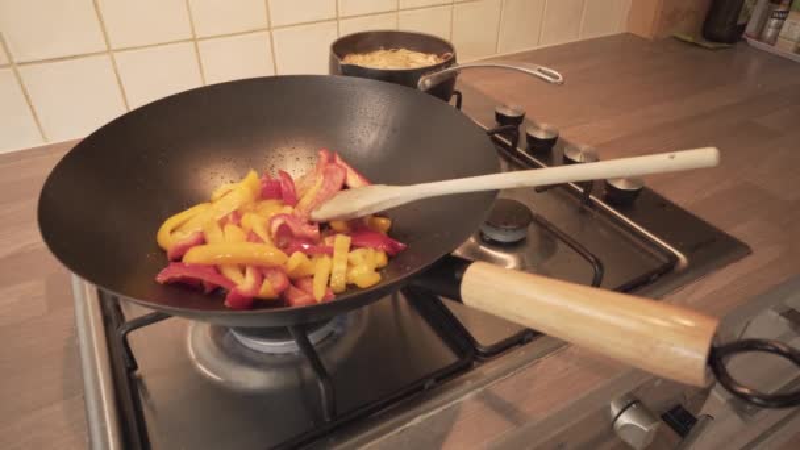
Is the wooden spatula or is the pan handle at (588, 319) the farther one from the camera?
wooden spatula
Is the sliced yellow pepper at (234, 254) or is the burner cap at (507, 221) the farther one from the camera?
burner cap
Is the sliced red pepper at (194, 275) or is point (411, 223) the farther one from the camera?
point (411, 223)
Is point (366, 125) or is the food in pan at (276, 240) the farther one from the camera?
point (366, 125)
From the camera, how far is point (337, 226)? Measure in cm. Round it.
53
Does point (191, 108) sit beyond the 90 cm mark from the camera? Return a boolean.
false
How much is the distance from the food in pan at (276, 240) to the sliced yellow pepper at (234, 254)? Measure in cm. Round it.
5
